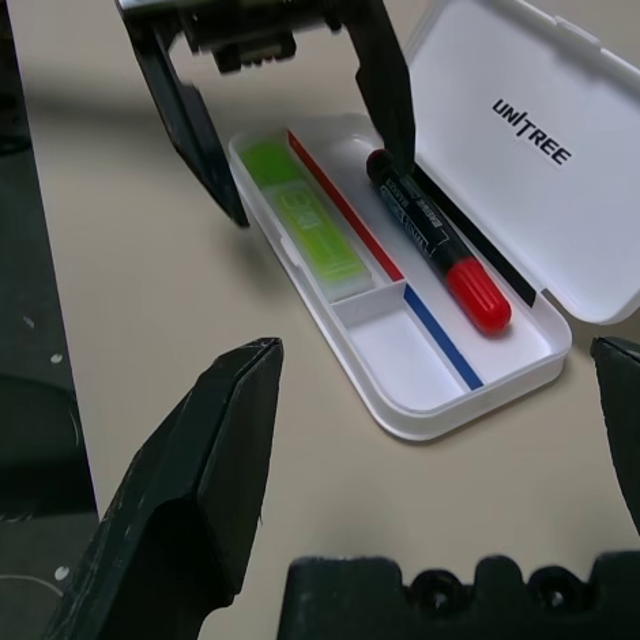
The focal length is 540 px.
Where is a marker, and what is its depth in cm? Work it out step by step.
Location: (436, 238)
Edge pixels: (422, 252), (453, 230)
Size in pixels = sqrt((453 - 422)**2 + (252 - 230)**2) = 38 px
True size ~ 1.7 cm
Depth = focal length * true size / size in pixels = 540 * 1.7 / 38 = 24.2 cm
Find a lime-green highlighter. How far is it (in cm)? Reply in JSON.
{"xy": [342, 275], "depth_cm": 22.7}
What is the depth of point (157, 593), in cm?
7.1
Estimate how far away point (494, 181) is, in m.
0.255
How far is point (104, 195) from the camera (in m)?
0.261
